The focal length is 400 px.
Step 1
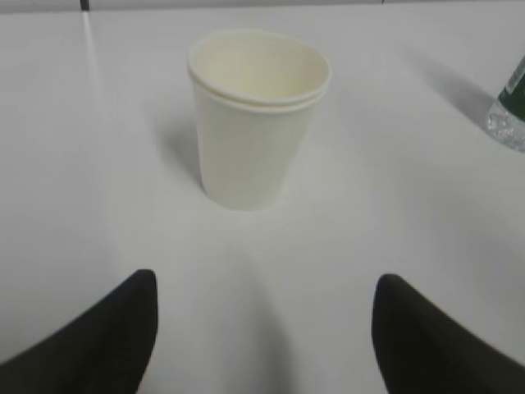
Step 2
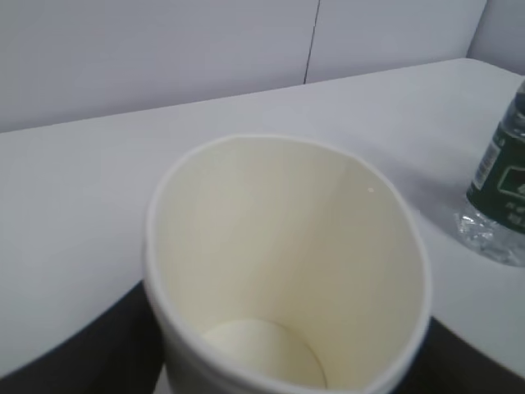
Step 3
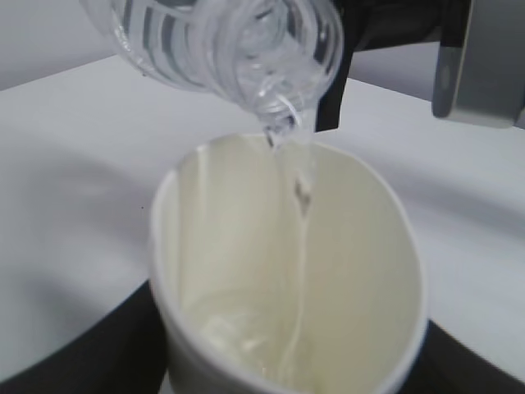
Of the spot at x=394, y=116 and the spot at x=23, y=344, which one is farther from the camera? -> The spot at x=394, y=116
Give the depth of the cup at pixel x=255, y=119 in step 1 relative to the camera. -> 0.180 m
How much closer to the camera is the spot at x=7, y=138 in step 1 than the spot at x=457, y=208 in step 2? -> 0.059 m
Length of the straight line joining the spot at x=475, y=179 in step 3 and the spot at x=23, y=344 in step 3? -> 0.408 m
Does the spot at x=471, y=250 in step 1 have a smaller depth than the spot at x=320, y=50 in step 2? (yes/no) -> Yes
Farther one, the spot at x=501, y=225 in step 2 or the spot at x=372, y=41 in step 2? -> The spot at x=372, y=41 in step 2
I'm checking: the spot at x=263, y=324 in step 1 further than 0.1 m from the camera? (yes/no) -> Yes
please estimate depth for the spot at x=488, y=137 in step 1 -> 0.340 m
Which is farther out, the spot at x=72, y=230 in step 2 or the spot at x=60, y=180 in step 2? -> The spot at x=60, y=180 in step 2
